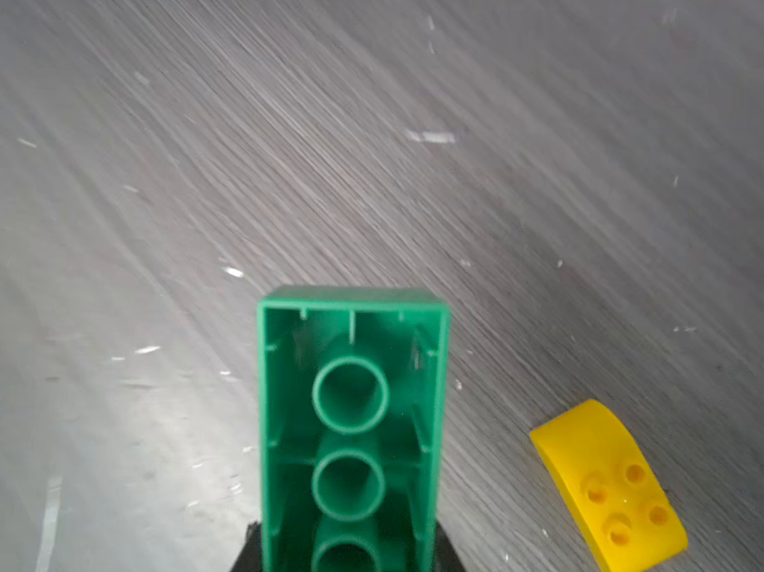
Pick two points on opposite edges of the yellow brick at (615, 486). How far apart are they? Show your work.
Real size ≈ 3.3 cm
Endpoints: (571, 510), (649, 468)
Size in pixels = sqrt((649 - 571)^2 + (510 - 468)^2) = 89 px
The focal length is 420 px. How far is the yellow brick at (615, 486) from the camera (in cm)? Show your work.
Distance from the camera = focal length * real size / size in pixels = 420 * 3.3 / 89 = 15.6 cm
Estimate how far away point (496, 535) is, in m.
0.180
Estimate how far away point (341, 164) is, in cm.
20.5
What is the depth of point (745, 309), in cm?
17.9
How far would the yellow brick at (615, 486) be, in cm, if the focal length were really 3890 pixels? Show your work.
Distance from the camera = focal length * real size / size in pixels = 3890 * 3.3 / 89 = 144.2 cm
